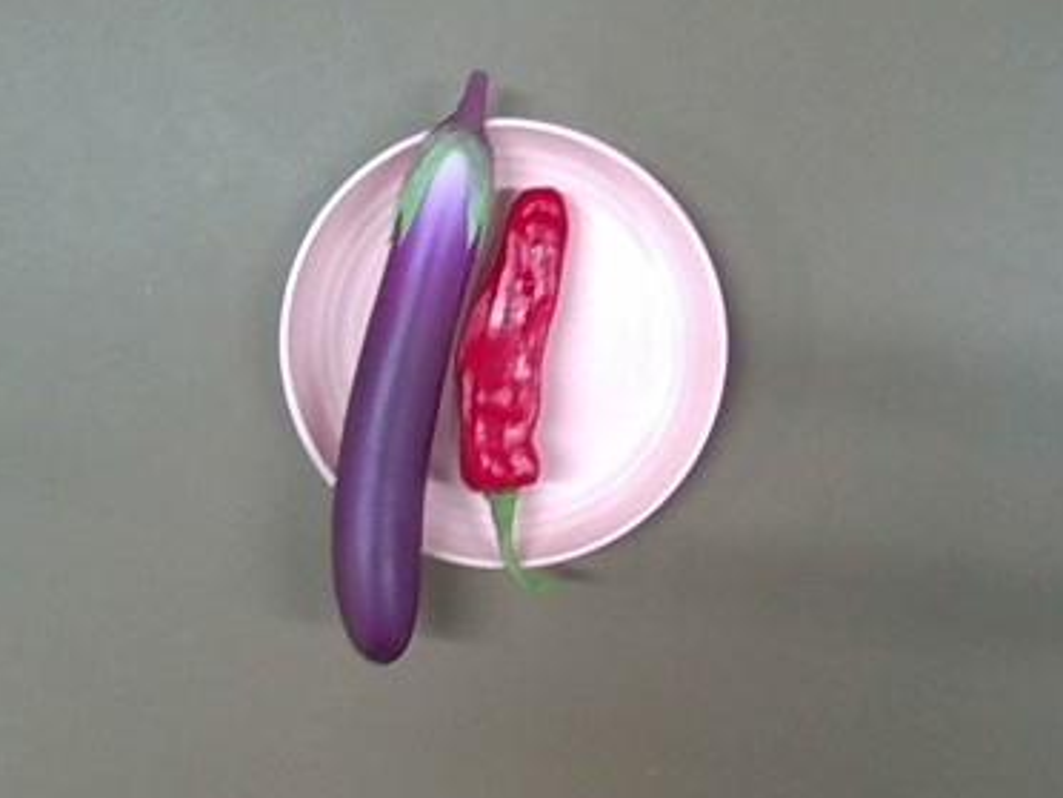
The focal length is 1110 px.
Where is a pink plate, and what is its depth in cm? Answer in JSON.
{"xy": [644, 336], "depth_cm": 51.0}
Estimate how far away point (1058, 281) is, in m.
0.508
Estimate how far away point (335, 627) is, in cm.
54.5
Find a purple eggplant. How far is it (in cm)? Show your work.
Position in the image: (401, 393)
Edge pixels: (356, 647), (455, 113)
Size in the image = √((455 − 356)² + (647 − 113)²) = 543 px
True size ≈ 22.6 cm
Depth = focal length × true size / size in the image = 1110 × 22.6 / 543 = 46.2 cm
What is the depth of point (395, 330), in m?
0.454
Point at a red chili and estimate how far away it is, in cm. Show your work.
Position in the image: (510, 341)
Edge pixels: (497, 528), (519, 200)
Size in the image = √((519 − 497)² + (528 − 200)²) = 329 px
True size ≈ 14.3 cm
Depth = focal length × true size / size in the image = 1110 × 14.3 / 329 = 48.2 cm
